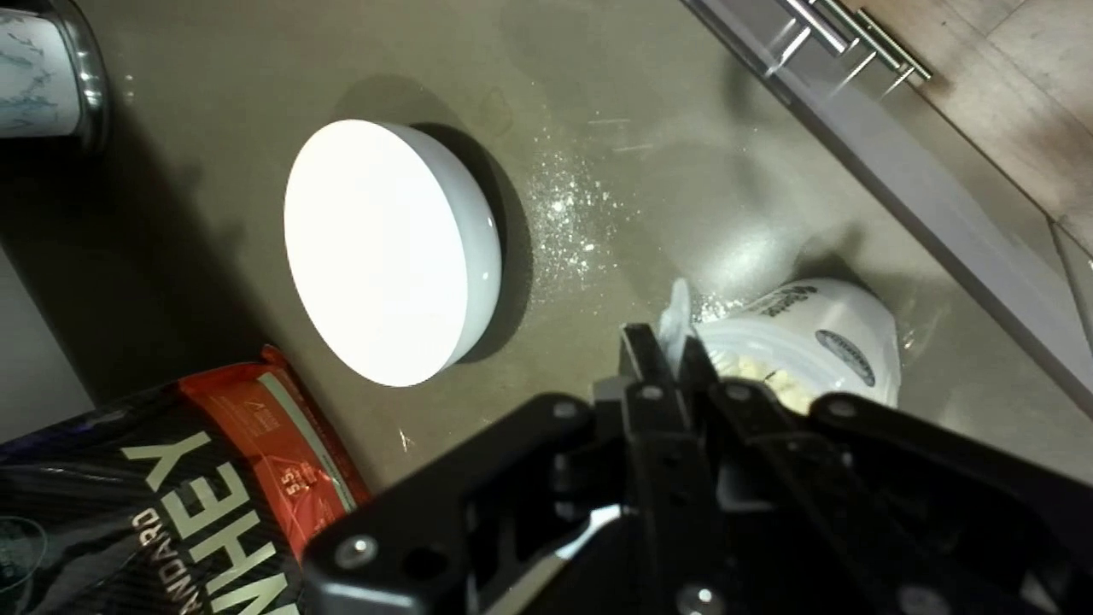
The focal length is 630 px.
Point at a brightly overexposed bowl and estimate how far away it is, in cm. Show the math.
Pixel: (393, 246)
Edges: (337, 122), (444, 367)
Apparent size = √((444 - 337)² + (367 - 122)²) = 267 px
True size ≈ 15.8 cm
Distance from the camera = focal length × true size / apparent size = 630 × 15.8 / 267 = 37.3 cm
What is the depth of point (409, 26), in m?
0.41
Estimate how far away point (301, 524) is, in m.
0.51
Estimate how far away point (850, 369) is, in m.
0.19
